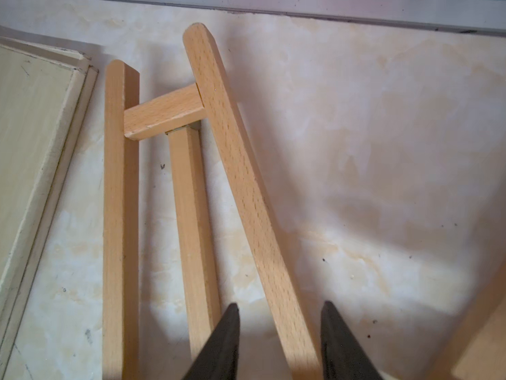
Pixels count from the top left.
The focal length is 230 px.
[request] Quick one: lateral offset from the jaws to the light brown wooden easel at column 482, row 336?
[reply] 0.099 meters to the right
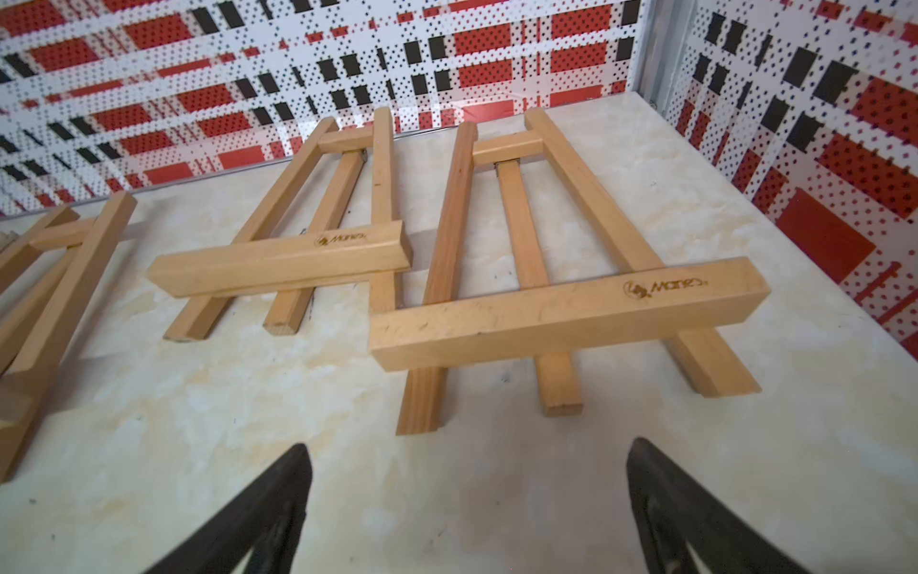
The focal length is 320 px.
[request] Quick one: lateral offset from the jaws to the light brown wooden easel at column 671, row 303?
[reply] 0.095 meters to the right
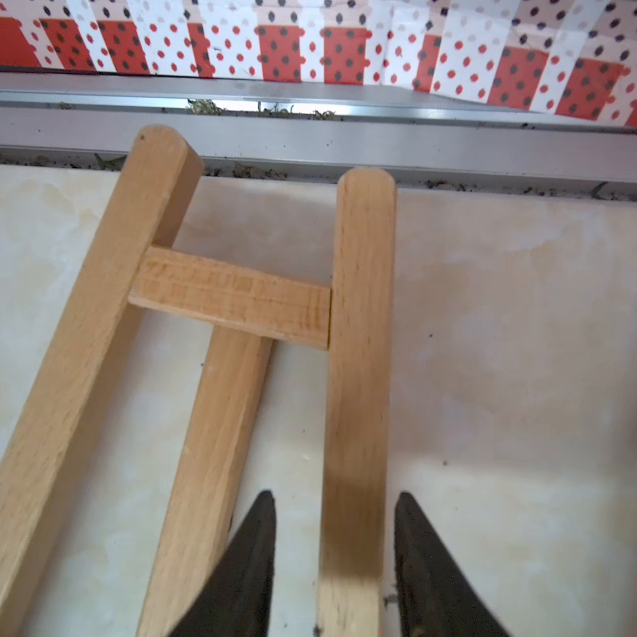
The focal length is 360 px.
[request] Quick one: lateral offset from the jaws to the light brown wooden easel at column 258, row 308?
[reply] 0.022 meters to the left
